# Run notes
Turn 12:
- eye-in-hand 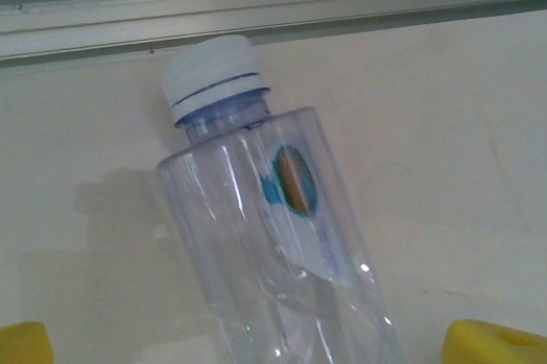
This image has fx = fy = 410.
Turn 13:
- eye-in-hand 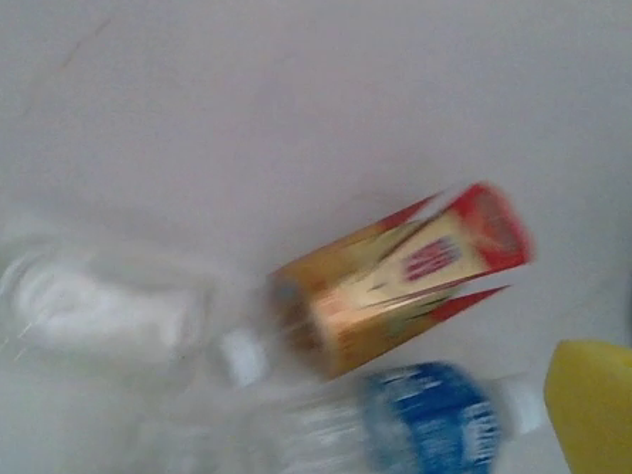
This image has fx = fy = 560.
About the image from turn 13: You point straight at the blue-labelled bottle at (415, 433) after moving 0.072 metres right and 0.159 metres down.
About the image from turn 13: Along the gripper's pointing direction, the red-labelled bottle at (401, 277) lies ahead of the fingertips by 0.166 metres.
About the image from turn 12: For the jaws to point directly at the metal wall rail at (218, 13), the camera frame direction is up.
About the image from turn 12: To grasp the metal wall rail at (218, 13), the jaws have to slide left.
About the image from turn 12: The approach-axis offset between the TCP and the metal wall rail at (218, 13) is 0.118 metres.
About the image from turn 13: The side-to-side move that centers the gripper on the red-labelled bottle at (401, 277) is 0.071 metres right.
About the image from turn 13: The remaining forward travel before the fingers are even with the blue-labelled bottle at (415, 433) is 0.114 metres.
